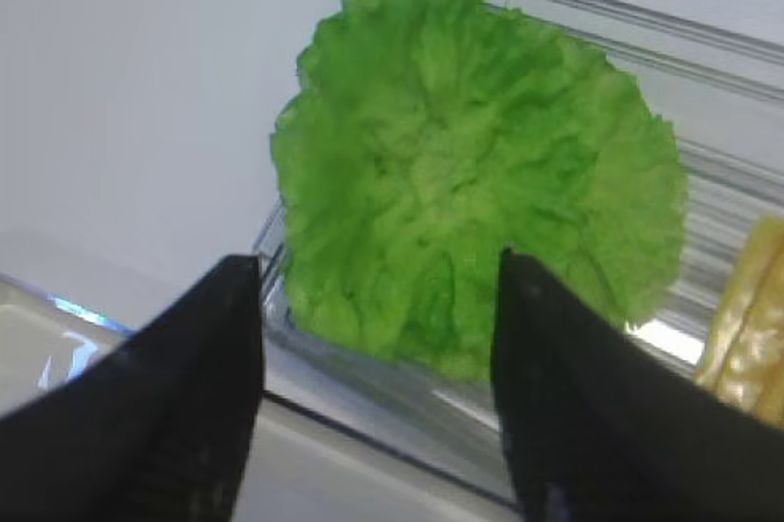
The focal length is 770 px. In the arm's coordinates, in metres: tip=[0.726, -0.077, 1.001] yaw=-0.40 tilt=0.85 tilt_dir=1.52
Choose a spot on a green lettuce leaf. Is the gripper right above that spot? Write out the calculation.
Green lettuce leaf: at (454, 130)
Going straight down, the gripper lands at: (554, 433)
Offset right in the image ≈ -0.014 m
Offset up in the image ≈ 0.086 m
Image right, in the arm's axes = (cos(yaw), sin(yaw)) = (cos(-0.40), sin(-0.40)) = (0.921, -0.389)
Image up, in the arm's axes = (-sin(yaw), cos(yaw)) = (0.389, 0.921)
Move = offset right × image right + offset up × image up = -0.014 × (0.921, -0.389) + 0.086 × (0.389, 0.921) = (0.021, 0.085) m
Target = tip + move = (0.726, -0.077) + (0.021, 0.085) = (0.747, 0.008) m
Length of the move = √(0.021² + 0.085²) = 0.088 m
Lined up (within 0.02 m)? 0.088 ≥ 0.02, so no
